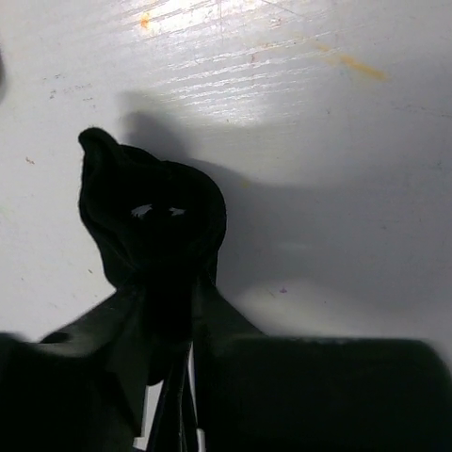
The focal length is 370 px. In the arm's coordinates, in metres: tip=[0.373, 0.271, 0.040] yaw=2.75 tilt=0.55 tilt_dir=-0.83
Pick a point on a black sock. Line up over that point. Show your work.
Black sock: at (151, 221)
Where the gripper would land: (203, 233)
Error right in the image ≈ -0.007 m
Error up in the image ≈ 0.023 m
Image right, in the arm's axes = (cos(yaw), sin(yaw)) = (cos(2.75), sin(2.75)) = (-0.924, 0.382)
Image up, in the arm's axes = (-sin(yaw), cos(yaw)) = (-0.382, -0.924)
Move = error right · image right + error up · image up = -0.007 · (-0.924, 0.382) + 0.023 · (-0.382, -0.924) = (-0.002, -0.024) m
Goal = tip + move = (0.373, 0.271) + (-0.002, -0.024) = (0.371, 0.247) m
Length of the move = √((-0.002)² + (-0.024)²) = 0.024 m
Lined up already (within 0.02 m)? 0.024 ≥ 0.02, so no
